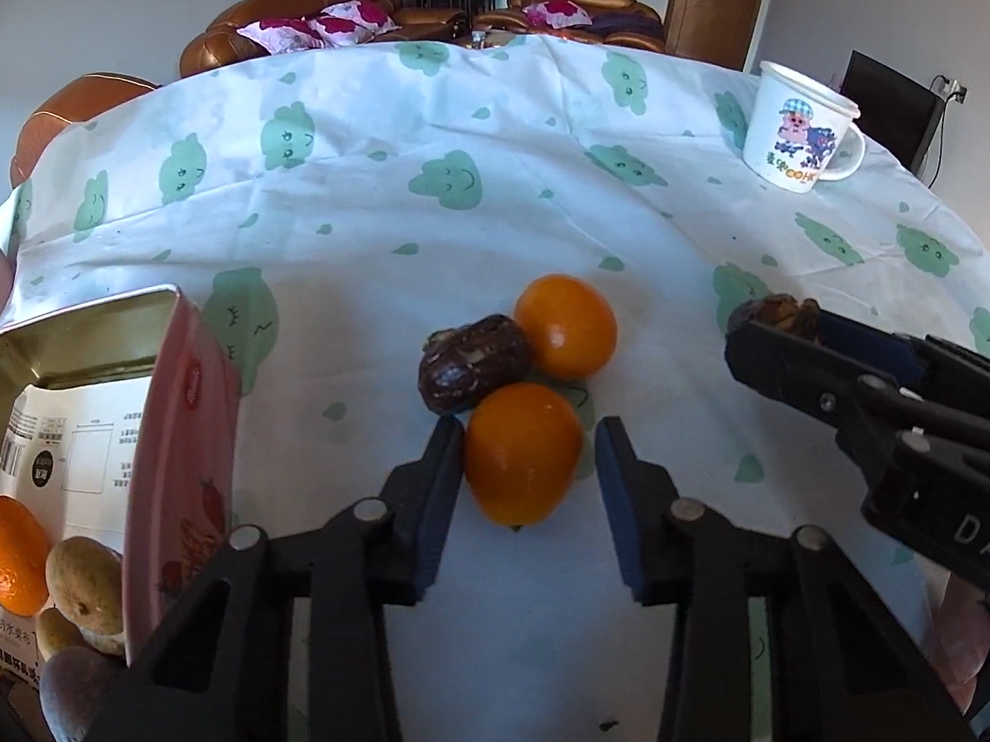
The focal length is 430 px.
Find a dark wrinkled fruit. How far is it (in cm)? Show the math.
Position in the image: (473, 361)
Endpoints: (417, 381), (530, 347)
Apparent size = √((530 - 417)² + (381 - 347)²) = 118 px
Real size ≈ 3.6 cm
Distance from the camera = focal length × real size / apparent size = 430 × 3.6 / 118 = 13.1 cm
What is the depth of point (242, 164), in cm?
24.3
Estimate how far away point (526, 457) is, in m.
0.104
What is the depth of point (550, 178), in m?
0.249
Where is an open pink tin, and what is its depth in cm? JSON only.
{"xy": [181, 445], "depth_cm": 8.7}
